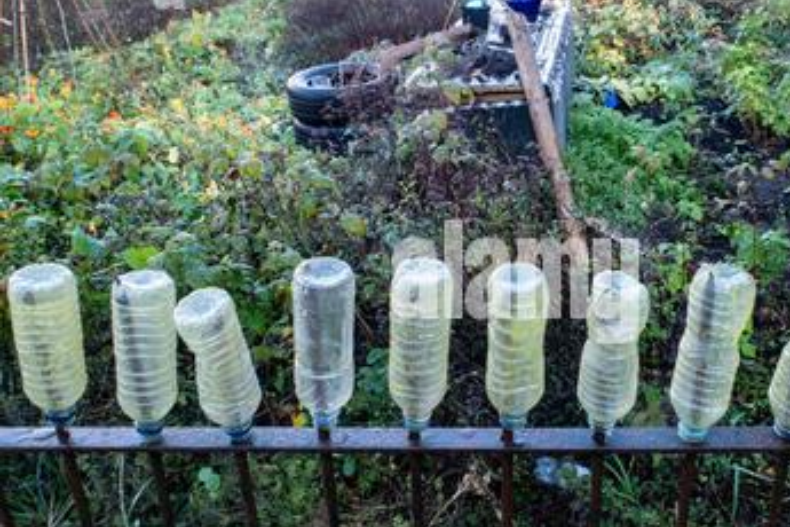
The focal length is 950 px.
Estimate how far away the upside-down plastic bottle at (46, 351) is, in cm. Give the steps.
Edges: (38, 263), (57, 420)
True size ≈ 24.4 cm
Size in pixels = √((57 - 38)² + (420 - 263)²) = 158 px
Distance = focal length · true size / size in pixels = 950 · 24.4 / 158 = 146.7 cm
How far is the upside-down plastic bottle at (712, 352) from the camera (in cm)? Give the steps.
Edges: (728, 263), (694, 441)
True size ≈ 27.7 cm
Size in pixels = √((728 - 694)² + (441 - 263)²) = 181 px
Distance = focal length · true size / size in pixels = 950 · 27.7 / 181 = 145.4 cm
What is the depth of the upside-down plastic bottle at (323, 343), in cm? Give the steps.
Edges: (323, 256), (323, 431)
True size ≈ 27.0 cm
Size in pixels = 431 - 256 = 175 px
Distance = focal length · true size / size in pixels = 950 · 27.0 / 175 = 146.6 cm
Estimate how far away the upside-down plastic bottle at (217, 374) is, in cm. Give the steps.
Edges: (199, 288), (244, 440)
True size ≈ 24.2 cm
Size in pixels = √((244 - 199)² + (440 - 288)²) = 159 px
Distance = focal length · true size / size in pixels = 950 · 24.2 / 159 = 144.6 cm
